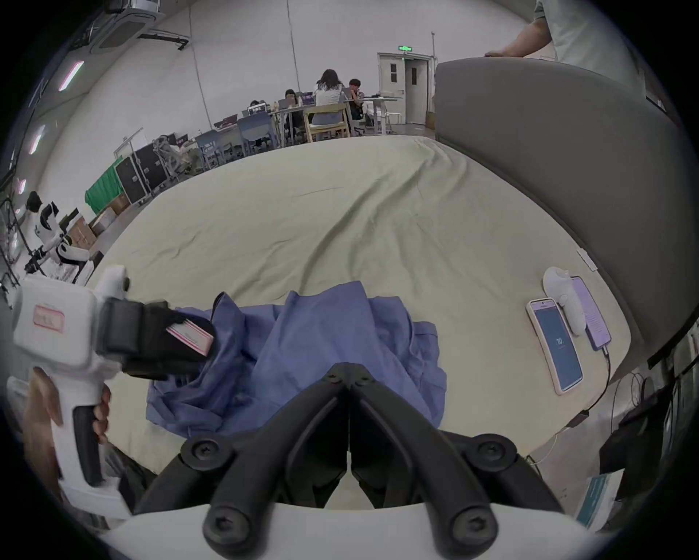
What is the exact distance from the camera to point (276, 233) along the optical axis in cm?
42.2

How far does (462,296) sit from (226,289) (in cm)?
39.0

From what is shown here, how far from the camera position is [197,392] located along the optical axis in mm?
153

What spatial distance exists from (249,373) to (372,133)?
4.560 metres

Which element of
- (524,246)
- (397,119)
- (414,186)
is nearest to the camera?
(524,246)

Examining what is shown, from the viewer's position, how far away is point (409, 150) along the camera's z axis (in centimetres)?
80.2

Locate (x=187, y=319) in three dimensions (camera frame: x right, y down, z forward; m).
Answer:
(-0.175, 0.042, 0.177)

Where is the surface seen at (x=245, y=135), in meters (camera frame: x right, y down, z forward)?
(-1.414, -1.983, 2.157)

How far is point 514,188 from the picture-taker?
0.537 m

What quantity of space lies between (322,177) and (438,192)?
1.194 ft

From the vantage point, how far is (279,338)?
217mm

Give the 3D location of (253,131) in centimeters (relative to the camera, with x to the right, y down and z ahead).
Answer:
(-131.0, -202.6, 215.8)

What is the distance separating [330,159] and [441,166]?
1.430ft

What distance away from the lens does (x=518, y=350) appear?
0.696 ft

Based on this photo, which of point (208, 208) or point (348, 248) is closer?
point (348, 248)

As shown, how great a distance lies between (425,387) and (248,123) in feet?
10.519

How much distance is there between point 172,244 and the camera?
1.526 ft

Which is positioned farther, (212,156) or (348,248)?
(212,156)

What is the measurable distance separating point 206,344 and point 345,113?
306.7 centimetres

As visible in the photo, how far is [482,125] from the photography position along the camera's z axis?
0.594 metres

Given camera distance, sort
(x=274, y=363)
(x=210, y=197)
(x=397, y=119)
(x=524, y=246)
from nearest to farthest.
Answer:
(x=274, y=363), (x=524, y=246), (x=210, y=197), (x=397, y=119)

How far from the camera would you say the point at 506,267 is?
0.310 meters

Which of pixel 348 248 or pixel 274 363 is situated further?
pixel 348 248
